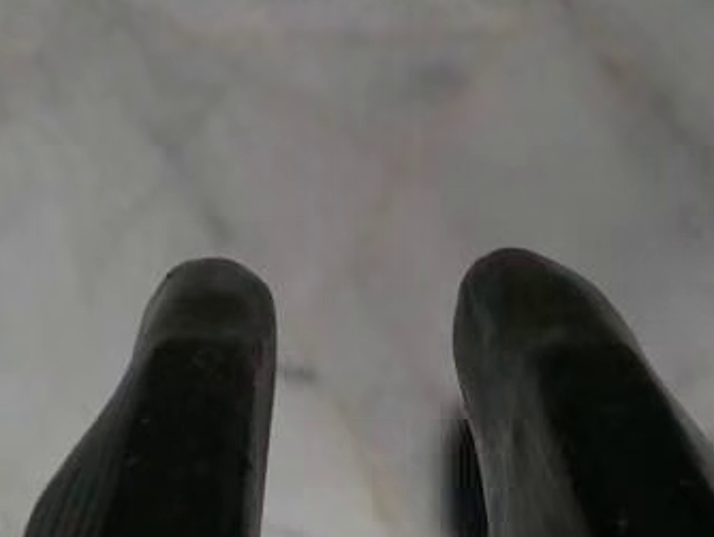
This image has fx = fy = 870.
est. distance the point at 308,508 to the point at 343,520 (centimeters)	2.7
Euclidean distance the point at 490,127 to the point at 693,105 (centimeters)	15.2
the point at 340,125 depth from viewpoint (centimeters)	67.9
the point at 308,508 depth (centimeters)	66.3
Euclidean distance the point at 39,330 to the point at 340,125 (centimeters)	29.0
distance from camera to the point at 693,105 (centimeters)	66.7
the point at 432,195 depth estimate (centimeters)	67.2
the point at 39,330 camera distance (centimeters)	68.7
